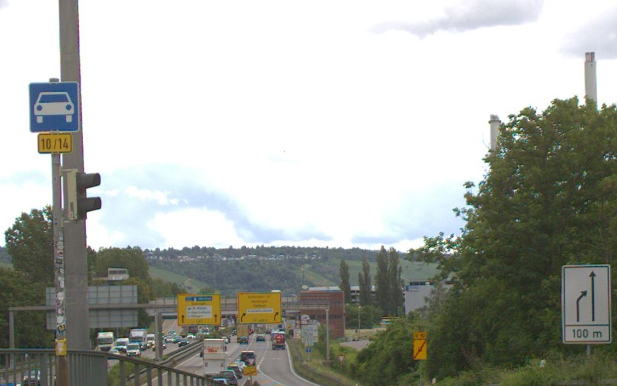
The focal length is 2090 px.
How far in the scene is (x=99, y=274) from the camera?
27.7 metres

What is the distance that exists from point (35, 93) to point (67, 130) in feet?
1.86

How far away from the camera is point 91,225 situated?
27.6 meters

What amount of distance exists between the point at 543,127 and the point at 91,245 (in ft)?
174

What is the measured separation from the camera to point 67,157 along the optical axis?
2517 centimetres

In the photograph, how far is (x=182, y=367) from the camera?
37.9 metres

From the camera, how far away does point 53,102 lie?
2504cm

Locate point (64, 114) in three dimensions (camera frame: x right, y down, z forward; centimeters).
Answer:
(-291, -93, 2503)

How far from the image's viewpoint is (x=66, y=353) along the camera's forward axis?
25.2 meters

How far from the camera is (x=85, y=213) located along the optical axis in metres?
27.7

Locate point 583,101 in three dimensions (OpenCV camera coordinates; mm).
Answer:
(10375, -3450, 79038)

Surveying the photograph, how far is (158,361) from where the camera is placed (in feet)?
106

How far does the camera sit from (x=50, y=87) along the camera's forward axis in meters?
25.0

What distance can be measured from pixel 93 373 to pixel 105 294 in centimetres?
200

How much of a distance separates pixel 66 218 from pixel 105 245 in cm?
301

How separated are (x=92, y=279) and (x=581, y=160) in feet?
177

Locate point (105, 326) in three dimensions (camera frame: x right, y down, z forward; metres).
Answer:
(-2.69, 1.76, 27.67)
